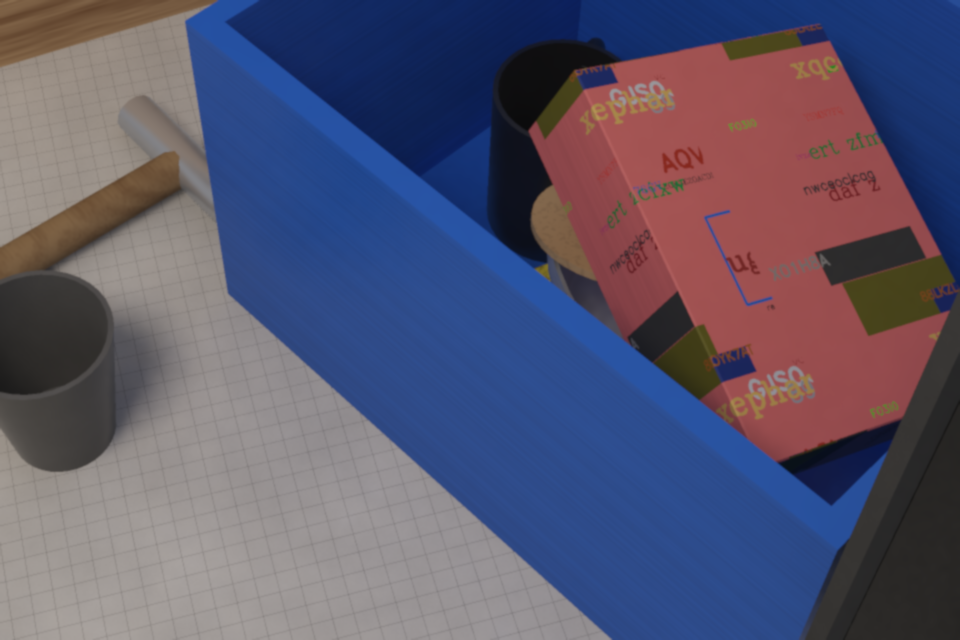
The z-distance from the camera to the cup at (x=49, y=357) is 0.905m.
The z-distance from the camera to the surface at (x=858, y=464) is 0.909m.
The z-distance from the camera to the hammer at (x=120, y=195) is 0.981m.
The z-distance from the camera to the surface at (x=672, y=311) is 0.741m.
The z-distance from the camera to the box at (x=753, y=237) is 0.761m.
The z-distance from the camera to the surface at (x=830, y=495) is 0.897m.
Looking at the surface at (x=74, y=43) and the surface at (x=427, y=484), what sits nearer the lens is the surface at (x=427, y=484).
